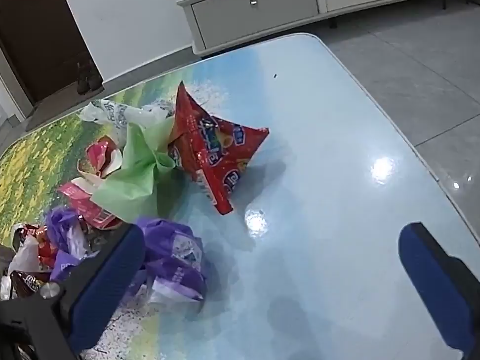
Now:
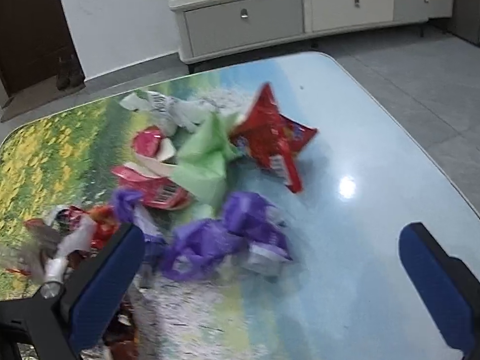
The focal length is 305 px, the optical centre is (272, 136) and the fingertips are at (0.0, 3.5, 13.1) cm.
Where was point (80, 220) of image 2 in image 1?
[25, 240]
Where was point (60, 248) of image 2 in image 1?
[9, 267]
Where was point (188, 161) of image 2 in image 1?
[117, 178]
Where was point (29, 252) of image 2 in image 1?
out of view
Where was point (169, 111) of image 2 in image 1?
[119, 120]
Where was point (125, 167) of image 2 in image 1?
[72, 183]
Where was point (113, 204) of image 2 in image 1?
[47, 226]
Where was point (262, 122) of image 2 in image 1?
[183, 130]
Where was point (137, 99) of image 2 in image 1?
[95, 108]
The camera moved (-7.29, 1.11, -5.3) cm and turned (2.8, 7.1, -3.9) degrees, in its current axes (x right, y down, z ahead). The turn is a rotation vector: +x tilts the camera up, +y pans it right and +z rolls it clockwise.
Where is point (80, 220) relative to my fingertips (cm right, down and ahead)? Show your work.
In image 1: (25, 240)
Lens distortion: too large to triangulate
Depth ≈ 19.4 cm
Right of the camera ≈ -14.8 cm
Down from the camera ≈ 6.5 cm
Offset = (right, down, depth) − fingertips = (-14.8, 6.5, 19.4) − (0.0, 3.5, 13.1) = (-14.8, 3.0, 6.3) cm
Would the fingertips close on that exact spot? no
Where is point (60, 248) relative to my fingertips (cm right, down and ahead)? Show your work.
In image 1: (9, 267)
Lens distortion: too large to triangulate
Depth ≈ 17.6 cm
Right of the camera ≈ -15.9 cm
Down from the camera ≈ 8.4 cm
Offset = (right, down, depth) − fingertips = (-15.9, 8.4, 17.6) − (0.0, 3.5, 13.1) = (-15.9, 4.9, 4.5) cm
Would the fingertips close on that exact spot? no
